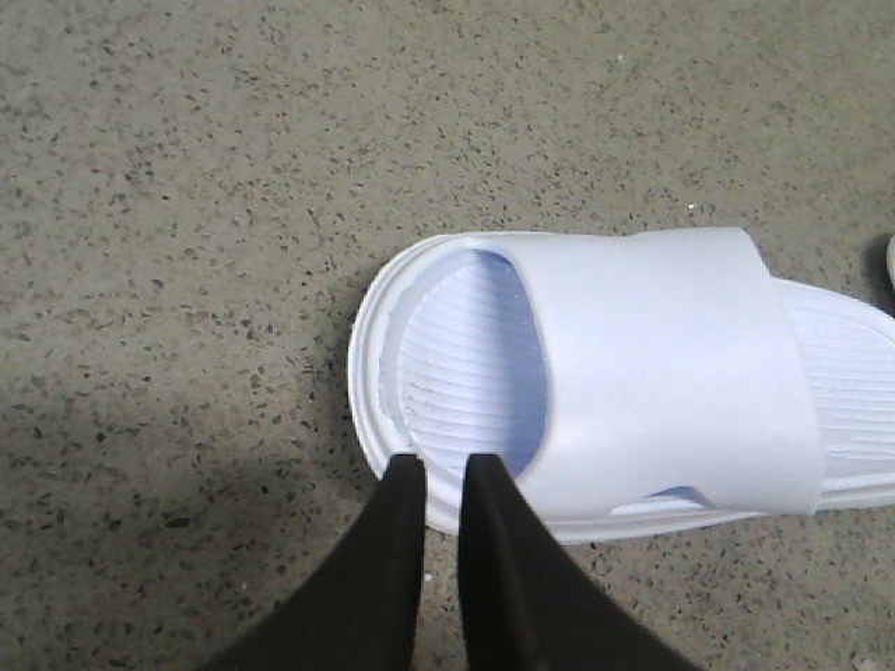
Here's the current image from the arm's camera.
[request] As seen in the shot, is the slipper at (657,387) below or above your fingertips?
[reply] above
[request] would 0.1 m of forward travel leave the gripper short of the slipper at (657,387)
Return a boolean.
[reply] false
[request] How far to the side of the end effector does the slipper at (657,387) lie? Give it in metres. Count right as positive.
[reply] 0.057
